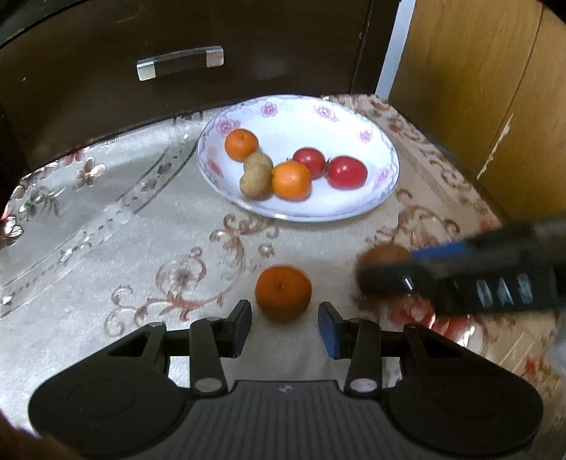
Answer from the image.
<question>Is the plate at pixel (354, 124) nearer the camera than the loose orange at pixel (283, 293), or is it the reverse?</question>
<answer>The nearer one is the loose orange.</answer>
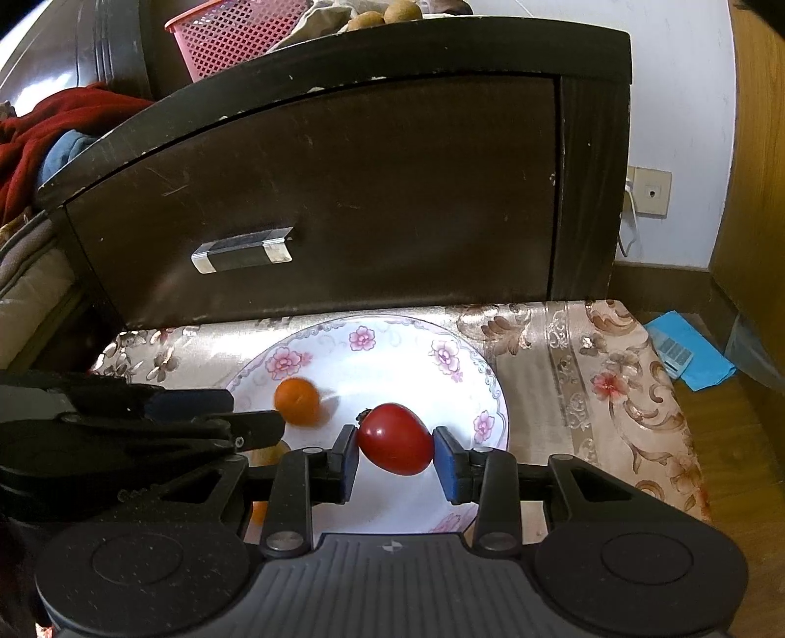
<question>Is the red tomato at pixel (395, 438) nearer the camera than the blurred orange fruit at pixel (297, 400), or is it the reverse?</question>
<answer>The nearer one is the red tomato.</answer>
